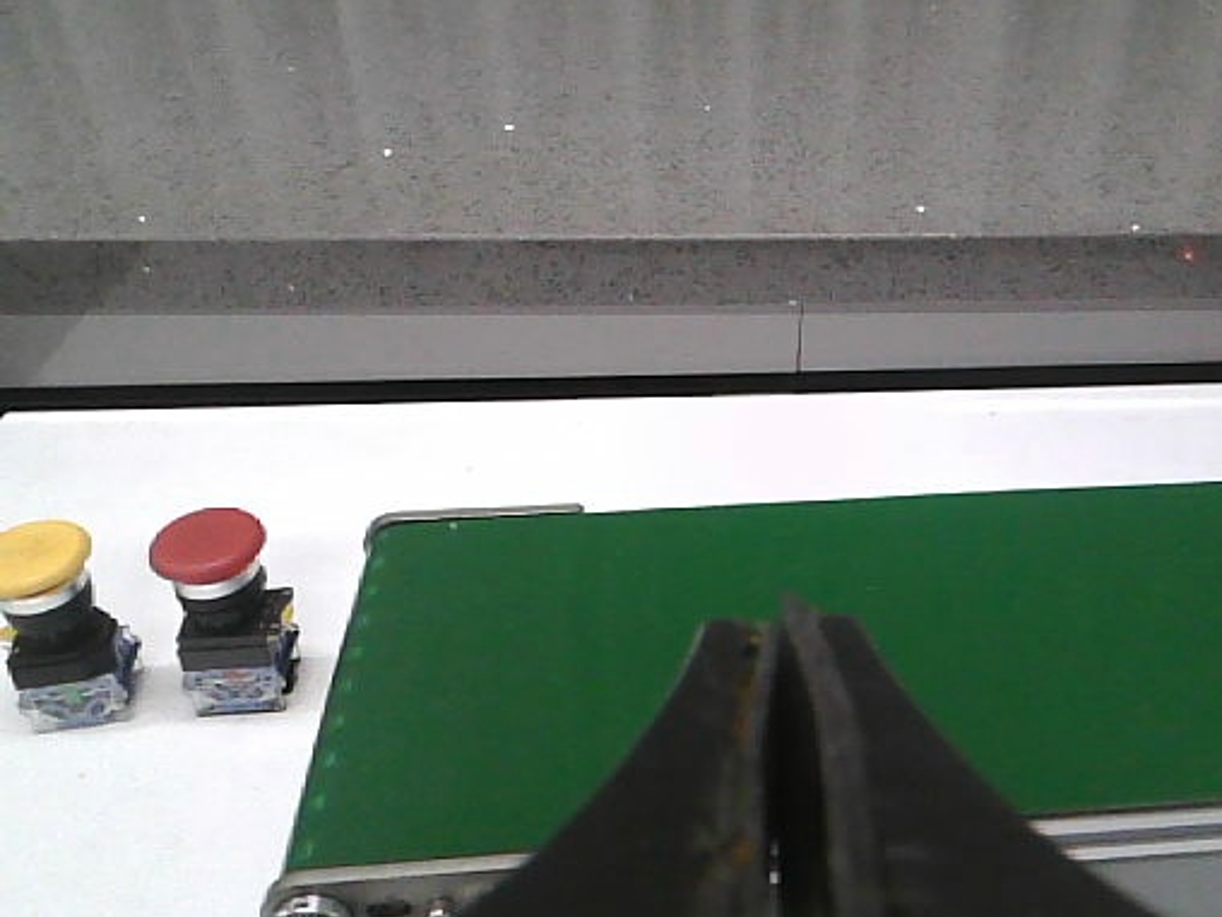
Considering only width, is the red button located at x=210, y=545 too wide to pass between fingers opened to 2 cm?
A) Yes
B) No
A
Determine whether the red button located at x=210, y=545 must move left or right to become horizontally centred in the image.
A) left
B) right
B
